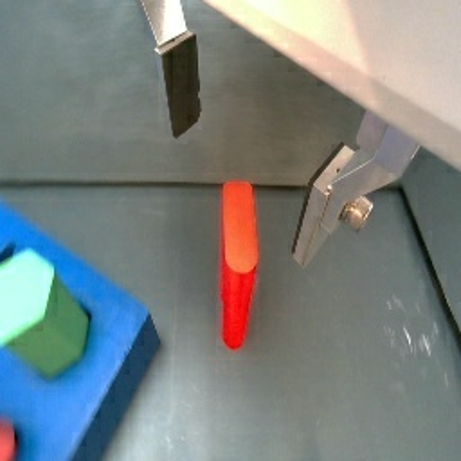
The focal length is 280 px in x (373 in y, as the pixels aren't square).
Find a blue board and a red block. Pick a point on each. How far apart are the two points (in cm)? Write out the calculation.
Blue board: at (74, 415), depth ≈ 17.1 cm
Red block: at (238, 244), depth ≈ 16.8 cm
Difference in the image plane ≈ 12.8 cm
Depth difference = 17.1 - 16.8 = 0.3 cm
Straight-line distance = sqrt(difference in the image plane^2 + depth difference^2) = sqrt(12.8^2 + 0.3^2) = 12.8 cm
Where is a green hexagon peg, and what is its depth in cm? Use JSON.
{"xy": [40, 321], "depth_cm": 14.7}
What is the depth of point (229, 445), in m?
0.209
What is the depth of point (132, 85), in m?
0.295
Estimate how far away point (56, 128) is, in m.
0.301
